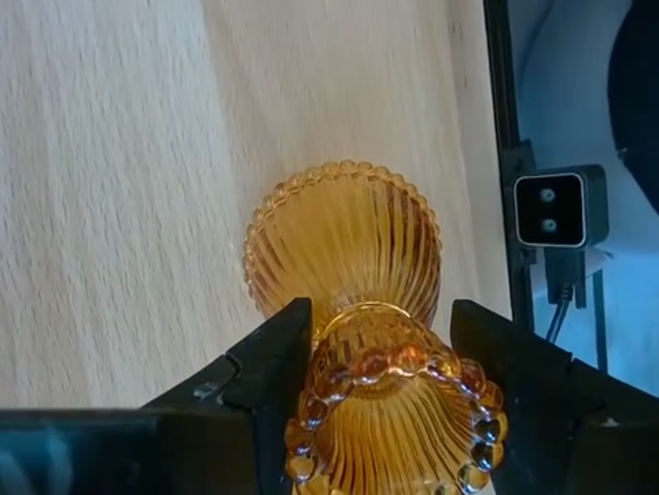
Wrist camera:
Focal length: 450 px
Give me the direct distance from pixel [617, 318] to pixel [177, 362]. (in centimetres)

225 cm.

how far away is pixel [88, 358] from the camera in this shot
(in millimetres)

138 mm.

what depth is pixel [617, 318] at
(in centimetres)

194 cm.

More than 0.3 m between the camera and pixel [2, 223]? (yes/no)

No.

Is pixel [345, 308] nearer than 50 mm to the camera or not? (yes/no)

No.

